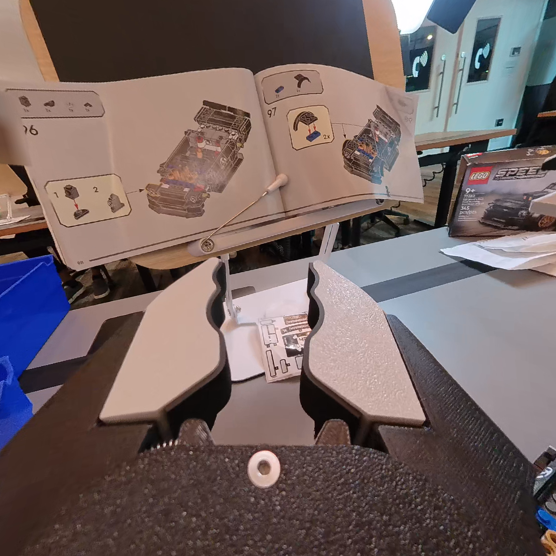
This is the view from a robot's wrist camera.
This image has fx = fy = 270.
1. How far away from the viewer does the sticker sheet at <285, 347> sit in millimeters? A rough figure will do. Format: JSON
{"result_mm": 316}
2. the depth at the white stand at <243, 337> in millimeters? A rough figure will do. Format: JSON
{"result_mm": 356}
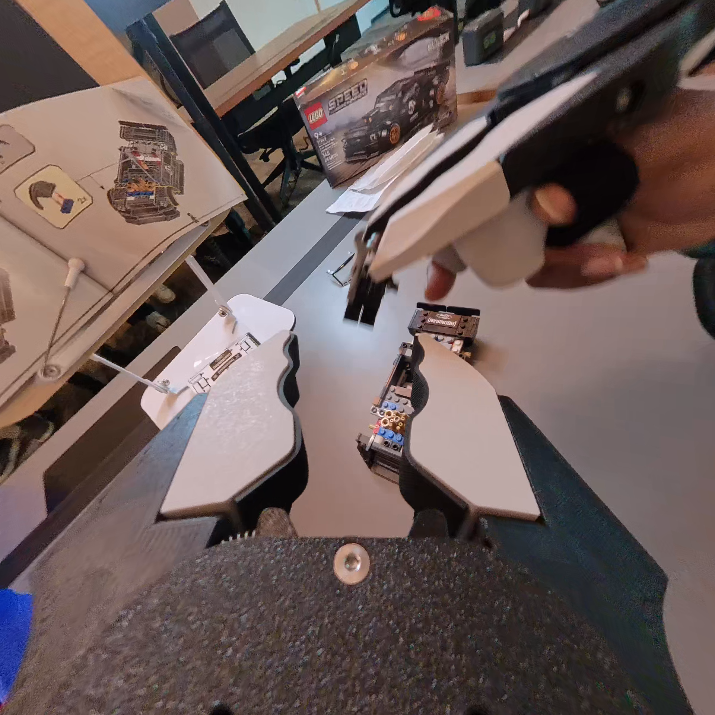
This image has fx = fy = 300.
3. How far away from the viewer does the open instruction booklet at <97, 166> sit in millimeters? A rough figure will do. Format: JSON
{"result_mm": 241}
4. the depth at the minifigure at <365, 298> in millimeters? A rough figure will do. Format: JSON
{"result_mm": 135}
